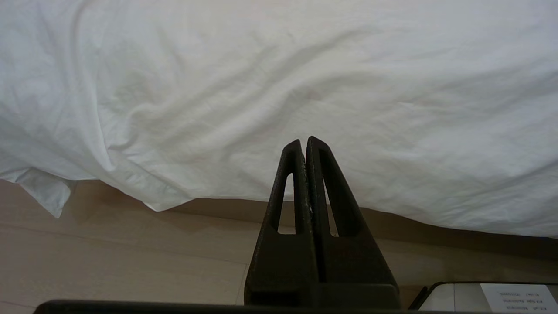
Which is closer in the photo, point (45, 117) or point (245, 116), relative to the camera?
point (245, 116)

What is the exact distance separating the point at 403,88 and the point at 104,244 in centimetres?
89.0

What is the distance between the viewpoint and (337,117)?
1.239 feet

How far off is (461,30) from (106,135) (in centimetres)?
52.1

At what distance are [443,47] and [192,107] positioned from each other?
335 millimetres

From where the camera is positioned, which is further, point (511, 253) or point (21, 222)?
point (21, 222)

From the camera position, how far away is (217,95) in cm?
40.2

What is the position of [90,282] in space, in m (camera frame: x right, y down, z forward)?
(-0.508, 0.325, 0.762)

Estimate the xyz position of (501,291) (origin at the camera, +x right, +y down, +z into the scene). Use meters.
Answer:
(0.425, 0.249, 0.546)

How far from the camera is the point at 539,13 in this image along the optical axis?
0.338 meters

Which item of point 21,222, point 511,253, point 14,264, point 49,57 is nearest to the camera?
point 49,57

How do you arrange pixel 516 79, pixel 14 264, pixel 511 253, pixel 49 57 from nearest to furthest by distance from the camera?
pixel 516 79 < pixel 49 57 < pixel 511 253 < pixel 14 264

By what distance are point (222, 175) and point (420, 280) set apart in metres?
0.580

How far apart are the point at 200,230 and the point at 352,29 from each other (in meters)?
0.687

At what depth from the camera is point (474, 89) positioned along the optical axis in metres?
0.341

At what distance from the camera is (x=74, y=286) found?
0.756m

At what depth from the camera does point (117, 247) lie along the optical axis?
2.710 feet

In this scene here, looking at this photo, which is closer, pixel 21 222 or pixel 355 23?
pixel 355 23

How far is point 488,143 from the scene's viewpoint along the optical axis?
1.165ft

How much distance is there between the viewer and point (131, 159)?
47.8 cm

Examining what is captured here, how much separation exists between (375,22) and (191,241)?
718 mm

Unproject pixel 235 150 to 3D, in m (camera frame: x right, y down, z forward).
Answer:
(-0.065, -0.015, 0.421)

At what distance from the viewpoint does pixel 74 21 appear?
0.450 metres
